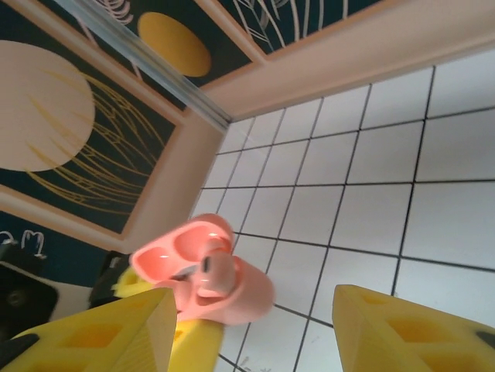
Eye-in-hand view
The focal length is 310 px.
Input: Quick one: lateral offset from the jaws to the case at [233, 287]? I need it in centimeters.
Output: 0.8 to the left
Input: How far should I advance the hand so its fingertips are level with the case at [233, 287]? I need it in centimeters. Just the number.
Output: 2.4
